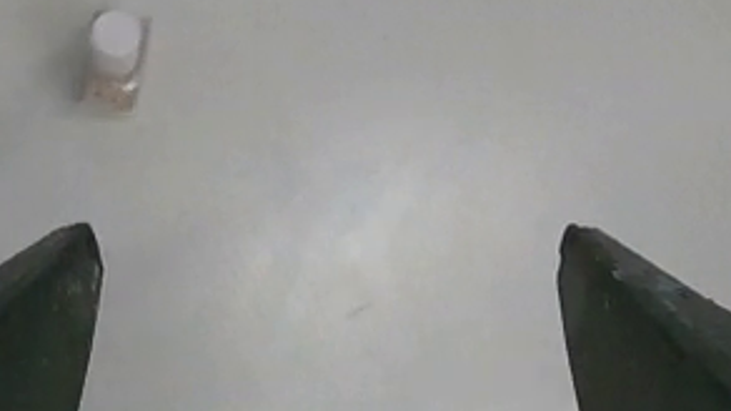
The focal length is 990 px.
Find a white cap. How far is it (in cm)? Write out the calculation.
Pixel: (118, 31)
Edge pixels: (117, 11), (117, 76)
Size in pixels = 76 - 11 = 65 px
Actual size: about 2.3 cm
Distance = focal length * actual size / size in pixels = 990 * 2.3 / 65 = 35.0 cm
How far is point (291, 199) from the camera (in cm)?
39.1
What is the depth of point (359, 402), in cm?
38.5
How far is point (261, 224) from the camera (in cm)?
38.7
